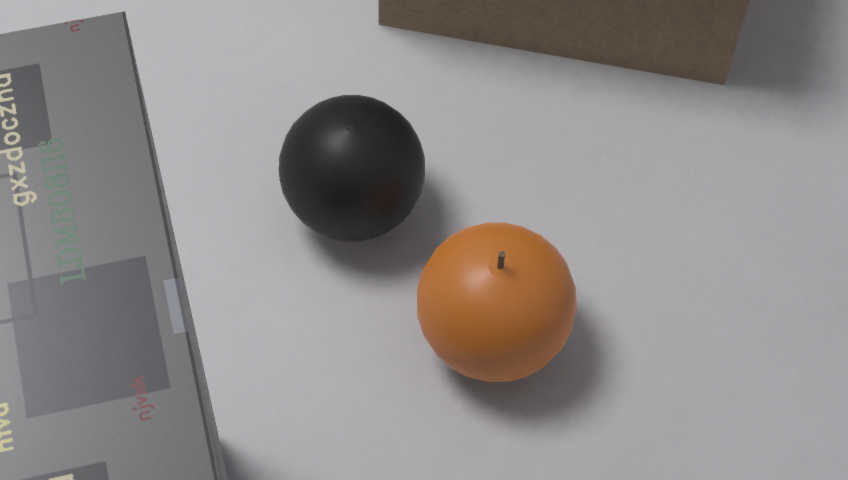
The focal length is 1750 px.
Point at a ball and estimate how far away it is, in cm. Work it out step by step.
Position in the image: (351, 168)
Edges: (279, 168), (424, 168)
Span in the image = 424 - 279 = 145 px
Actual span: about 5.8 cm
Distance from the camera = focal length * actual span / span in the image = 1750 * 5.8 / 145 = 70.0 cm
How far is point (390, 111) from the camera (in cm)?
70.2
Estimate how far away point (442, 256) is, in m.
0.673
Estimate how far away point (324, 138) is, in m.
0.688
